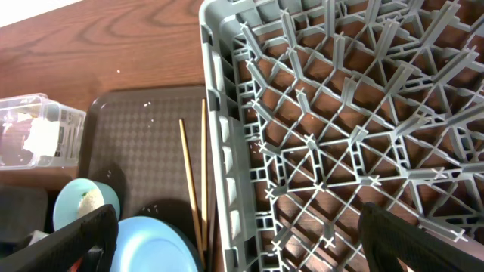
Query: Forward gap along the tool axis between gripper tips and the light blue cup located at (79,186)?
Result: approximately 28.3 centimeters
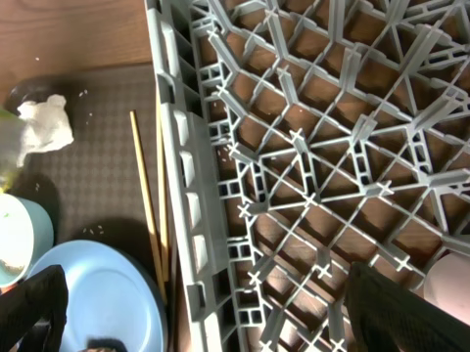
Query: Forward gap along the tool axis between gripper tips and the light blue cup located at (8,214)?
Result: approximately 30.3 centimeters
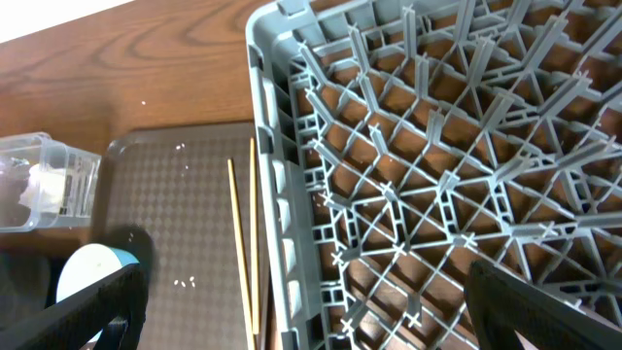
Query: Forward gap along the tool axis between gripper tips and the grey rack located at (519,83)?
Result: approximately 25.7 centimeters
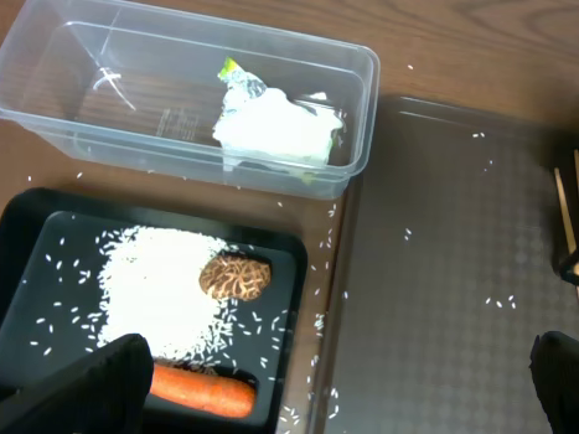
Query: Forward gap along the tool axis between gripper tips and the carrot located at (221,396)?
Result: approximately 15.9 centimeters
